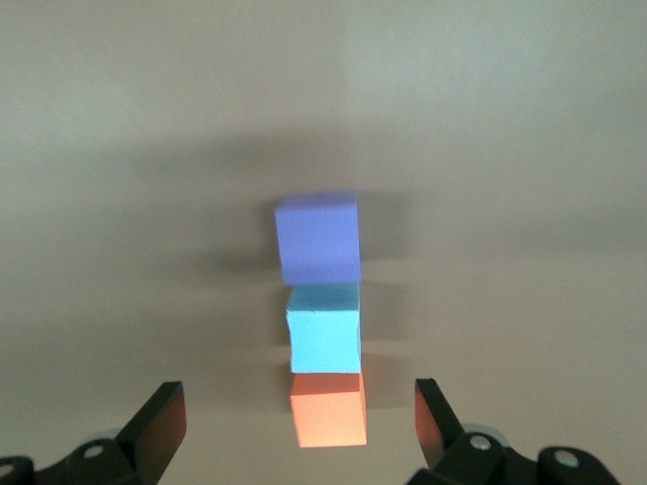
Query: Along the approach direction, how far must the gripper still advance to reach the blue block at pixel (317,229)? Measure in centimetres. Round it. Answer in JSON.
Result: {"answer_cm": 13}
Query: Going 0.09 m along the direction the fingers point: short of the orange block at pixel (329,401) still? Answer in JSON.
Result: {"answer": true}
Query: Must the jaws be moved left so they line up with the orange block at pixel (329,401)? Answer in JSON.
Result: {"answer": false}
